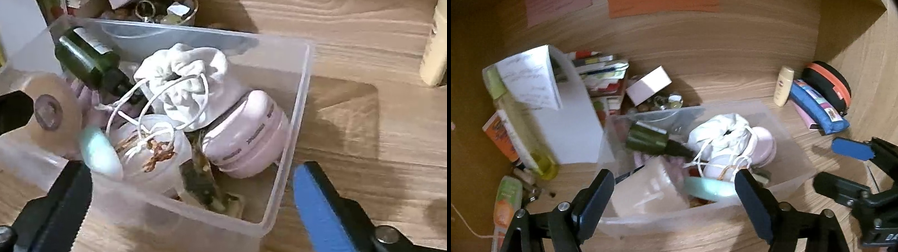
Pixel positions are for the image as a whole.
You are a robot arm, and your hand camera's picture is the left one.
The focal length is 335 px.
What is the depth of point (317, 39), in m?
0.354
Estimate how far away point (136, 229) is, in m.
0.210
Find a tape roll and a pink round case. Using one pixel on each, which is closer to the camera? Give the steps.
Tape roll: at (49, 106), depth ≈ 22.7 cm
Pink round case: at (250, 139), depth ≈ 20.5 cm
Depths: 20.5 < 22.7
Closer to the camera: pink round case
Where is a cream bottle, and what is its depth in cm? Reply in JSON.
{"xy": [440, 36], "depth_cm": 24.6}
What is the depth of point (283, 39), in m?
0.244
